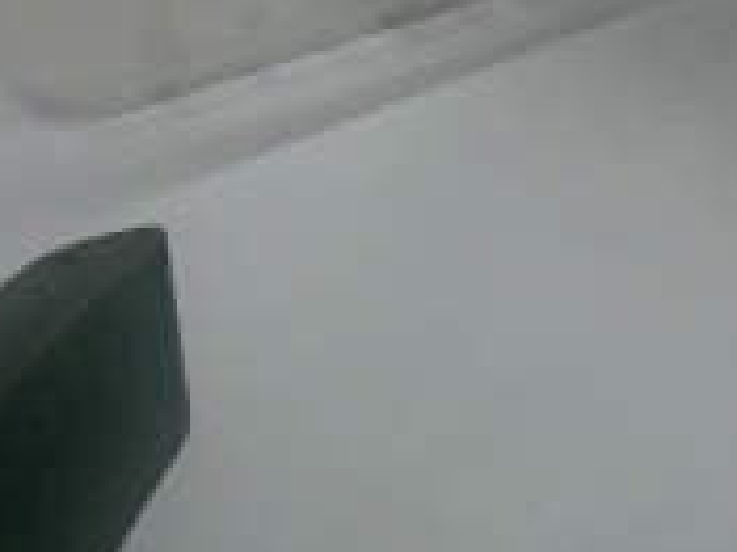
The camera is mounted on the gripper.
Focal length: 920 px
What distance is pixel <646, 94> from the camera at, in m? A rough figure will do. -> 0.27 metres.
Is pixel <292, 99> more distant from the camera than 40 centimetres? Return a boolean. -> false
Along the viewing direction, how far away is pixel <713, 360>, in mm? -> Looks like 192 millimetres.
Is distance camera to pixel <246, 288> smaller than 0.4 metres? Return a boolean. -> true
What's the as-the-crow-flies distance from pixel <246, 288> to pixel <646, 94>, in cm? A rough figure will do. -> About 14 centimetres, straight-line.
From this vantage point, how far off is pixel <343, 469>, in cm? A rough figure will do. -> About 17 centimetres.
